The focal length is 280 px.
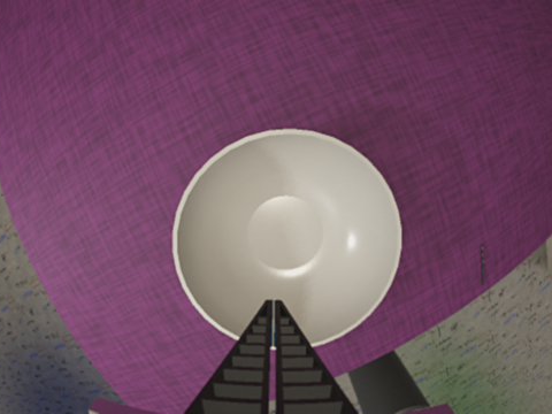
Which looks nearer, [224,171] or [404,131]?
[224,171]

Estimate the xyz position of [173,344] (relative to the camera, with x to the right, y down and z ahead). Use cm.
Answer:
(-10.7, 14.2, 25.8)

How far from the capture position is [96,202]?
0.23 m

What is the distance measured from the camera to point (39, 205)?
234 millimetres

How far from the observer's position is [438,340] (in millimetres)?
1264

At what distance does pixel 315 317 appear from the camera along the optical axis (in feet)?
0.73

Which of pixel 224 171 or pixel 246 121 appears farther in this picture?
pixel 246 121

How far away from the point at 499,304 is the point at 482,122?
1645 millimetres

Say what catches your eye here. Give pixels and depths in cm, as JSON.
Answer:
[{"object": "bowl", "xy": [288, 234], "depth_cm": 23.9}]

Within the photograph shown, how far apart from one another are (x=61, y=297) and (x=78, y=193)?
128 mm

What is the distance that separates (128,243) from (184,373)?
0.506ft

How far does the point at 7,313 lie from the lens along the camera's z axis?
120.2cm

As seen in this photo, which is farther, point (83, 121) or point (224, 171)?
point (83, 121)

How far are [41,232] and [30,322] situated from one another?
175.4 cm

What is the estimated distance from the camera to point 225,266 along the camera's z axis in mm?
231

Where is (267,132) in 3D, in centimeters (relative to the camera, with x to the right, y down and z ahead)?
(-0.6, -4.7, 17.7)

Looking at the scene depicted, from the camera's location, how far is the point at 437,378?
4.299 feet

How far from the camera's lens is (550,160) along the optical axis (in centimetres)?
23.9
